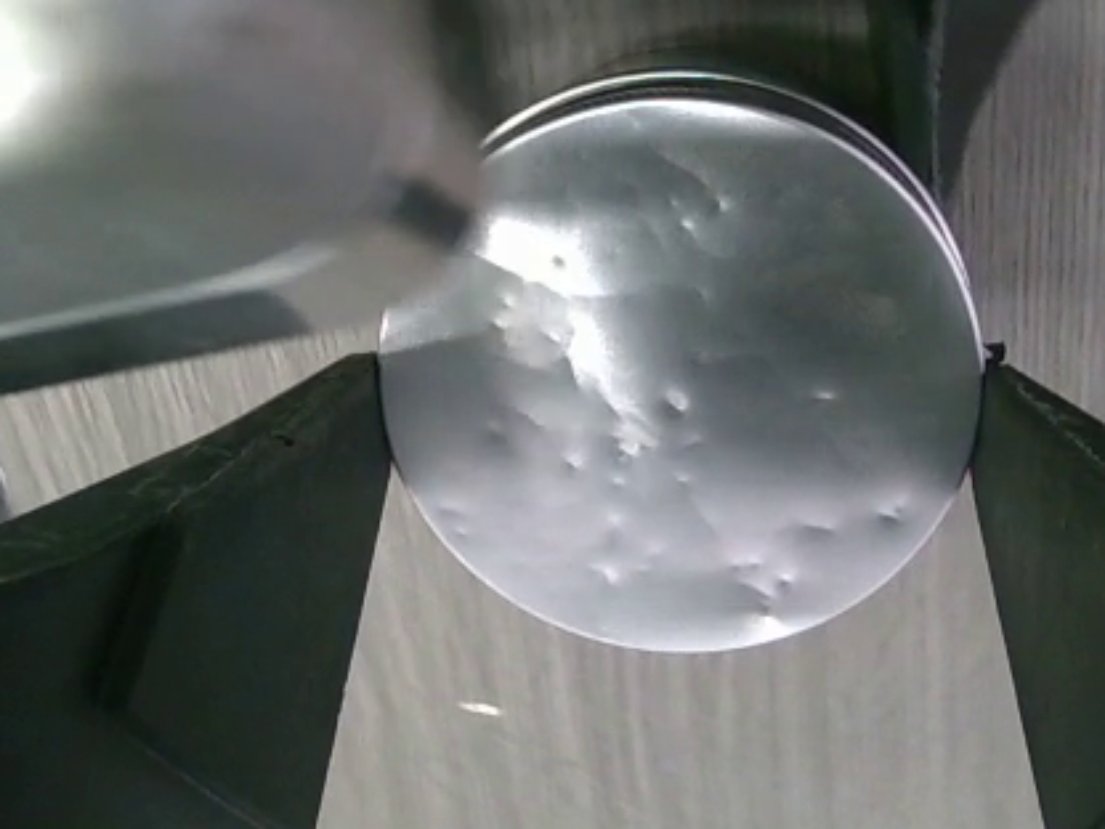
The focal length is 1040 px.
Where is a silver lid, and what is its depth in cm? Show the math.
Position in the image: (683, 397)
Endpoints: (545, 618), (838, 121)
Size in pixels = √((838 − 545)² + (618 − 121)²) = 577 px
Actual size ≈ 8.0 cm
Depth = focal length × actual size ÷ size in pixels = 1040 × 8.0 ÷ 577 = 14.4 cm
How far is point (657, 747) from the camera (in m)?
0.242
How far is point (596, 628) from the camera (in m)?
0.148
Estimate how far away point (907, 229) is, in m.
0.132
